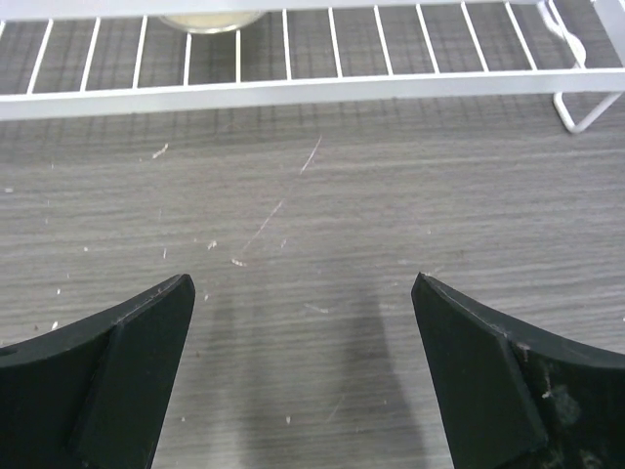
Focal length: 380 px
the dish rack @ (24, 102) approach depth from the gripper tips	7.9 centimeters
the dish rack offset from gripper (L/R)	Left by 12.9 centimeters
